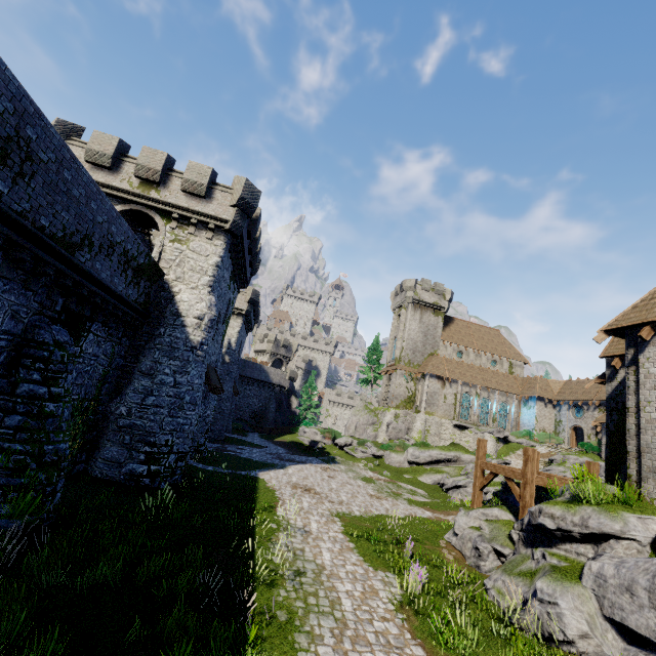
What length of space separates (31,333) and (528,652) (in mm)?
15308

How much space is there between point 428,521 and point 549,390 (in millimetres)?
39135

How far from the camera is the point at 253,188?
19.5m

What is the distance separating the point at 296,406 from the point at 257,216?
3809 cm

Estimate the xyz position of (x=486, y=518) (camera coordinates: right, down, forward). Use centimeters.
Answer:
(710, 853, 1471)

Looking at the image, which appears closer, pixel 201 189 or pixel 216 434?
pixel 201 189

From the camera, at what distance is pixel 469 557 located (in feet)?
44.2

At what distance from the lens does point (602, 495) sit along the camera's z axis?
9.54 m

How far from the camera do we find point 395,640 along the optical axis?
7707 millimetres

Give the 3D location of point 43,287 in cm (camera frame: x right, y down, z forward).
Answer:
(-866, -123, 998)

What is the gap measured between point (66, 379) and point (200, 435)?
15.0m

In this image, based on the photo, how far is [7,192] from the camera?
744 cm

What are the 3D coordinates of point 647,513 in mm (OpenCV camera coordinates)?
(9027, 5231, 9273)

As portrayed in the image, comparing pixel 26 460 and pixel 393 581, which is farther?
pixel 393 581

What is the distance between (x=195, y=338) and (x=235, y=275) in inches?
305

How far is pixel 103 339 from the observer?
14227 millimetres

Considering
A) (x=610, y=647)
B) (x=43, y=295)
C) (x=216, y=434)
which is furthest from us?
(x=216, y=434)

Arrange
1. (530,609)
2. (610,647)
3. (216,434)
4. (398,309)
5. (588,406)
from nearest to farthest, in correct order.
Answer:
(610,647)
(530,609)
(216,434)
(588,406)
(398,309)

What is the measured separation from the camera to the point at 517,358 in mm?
52625

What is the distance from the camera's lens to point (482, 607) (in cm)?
1001

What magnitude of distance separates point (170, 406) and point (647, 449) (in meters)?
18.8

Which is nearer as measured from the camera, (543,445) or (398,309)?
(543,445)

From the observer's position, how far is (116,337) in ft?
50.4
